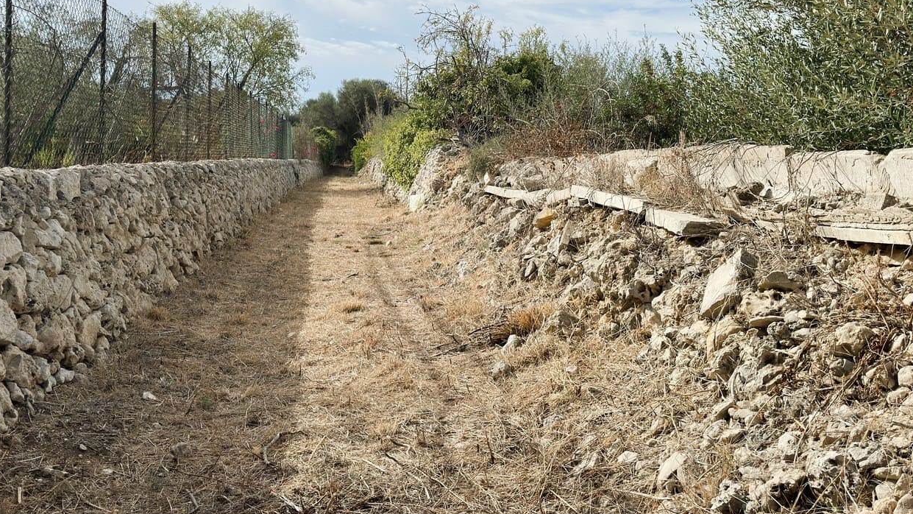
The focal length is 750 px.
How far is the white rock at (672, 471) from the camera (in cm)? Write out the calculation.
Edge pixels: (675, 451), (675, 491)
Actual size ≈ 18.1 cm
Apparent size = 491 − 451 = 40 px
Distance from the camera = focal length × actual size / apparent size = 750 × 18.1 / 40 = 339.4 cm
